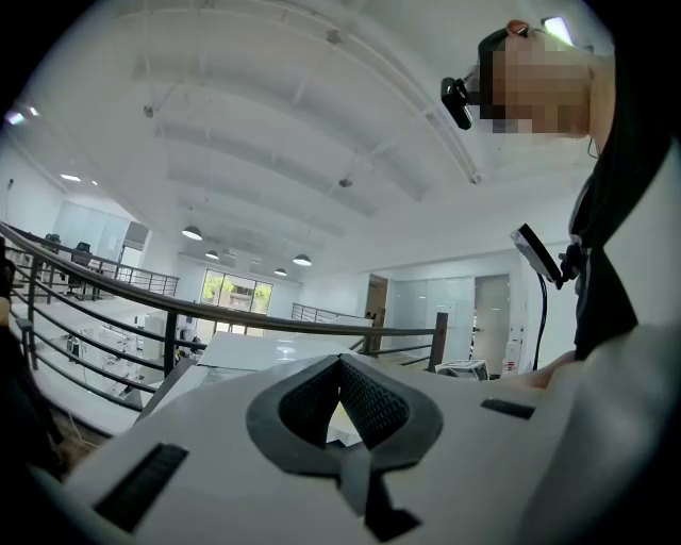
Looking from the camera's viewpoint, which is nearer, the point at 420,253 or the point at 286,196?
the point at 420,253

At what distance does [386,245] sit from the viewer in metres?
3.919

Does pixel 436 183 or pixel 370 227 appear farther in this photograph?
pixel 370 227

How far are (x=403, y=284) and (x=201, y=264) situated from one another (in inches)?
333.55

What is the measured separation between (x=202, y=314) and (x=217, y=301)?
6.851 meters

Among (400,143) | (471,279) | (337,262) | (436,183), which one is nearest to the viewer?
(400,143)

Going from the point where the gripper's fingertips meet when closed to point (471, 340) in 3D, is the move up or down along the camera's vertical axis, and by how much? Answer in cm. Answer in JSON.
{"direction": "down", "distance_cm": 171.8}

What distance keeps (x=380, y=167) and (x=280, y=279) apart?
20.449ft

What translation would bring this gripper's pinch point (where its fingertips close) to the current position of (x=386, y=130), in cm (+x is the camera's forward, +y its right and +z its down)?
(189.0, 71.6, -232.6)

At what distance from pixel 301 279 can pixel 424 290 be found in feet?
17.329

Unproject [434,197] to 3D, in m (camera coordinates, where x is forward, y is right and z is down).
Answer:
(3.010, 2.024, -1.655)

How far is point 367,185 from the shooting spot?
343.4 centimetres

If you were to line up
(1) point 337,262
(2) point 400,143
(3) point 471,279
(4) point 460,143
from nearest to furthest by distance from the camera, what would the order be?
(4) point 460,143
(2) point 400,143
(3) point 471,279
(1) point 337,262

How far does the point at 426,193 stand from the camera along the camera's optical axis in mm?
3167

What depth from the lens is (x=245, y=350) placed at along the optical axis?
39.9 centimetres

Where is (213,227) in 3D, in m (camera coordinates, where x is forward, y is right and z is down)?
(5.351, -5.115, -1.874)

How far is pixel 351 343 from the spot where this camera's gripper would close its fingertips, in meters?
3.679

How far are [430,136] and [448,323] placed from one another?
4476 millimetres

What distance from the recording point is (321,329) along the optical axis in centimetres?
130.2

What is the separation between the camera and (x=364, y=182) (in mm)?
3346

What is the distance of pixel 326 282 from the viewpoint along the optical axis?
6.379m

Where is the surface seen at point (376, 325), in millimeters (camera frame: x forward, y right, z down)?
(3701, 839, 1228)

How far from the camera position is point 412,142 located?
208.8 centimetres

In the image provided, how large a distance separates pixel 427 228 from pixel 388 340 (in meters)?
3.846

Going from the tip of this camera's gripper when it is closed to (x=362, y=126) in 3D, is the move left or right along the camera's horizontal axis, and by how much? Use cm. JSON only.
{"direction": "right", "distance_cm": 32.9}

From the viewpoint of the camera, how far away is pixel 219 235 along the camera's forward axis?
5.900 meters

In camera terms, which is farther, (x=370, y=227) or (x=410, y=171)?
(x=370, y=227)
